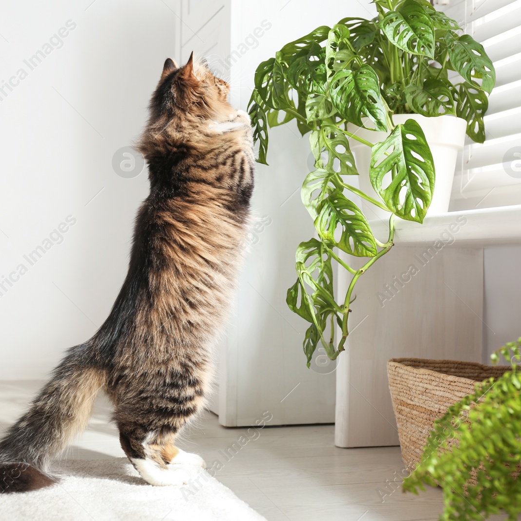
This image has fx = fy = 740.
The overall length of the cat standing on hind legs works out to sixty-five centimetres.
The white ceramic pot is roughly seventeen centimetres across.
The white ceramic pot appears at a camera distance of one hundred thirteen centimetres.
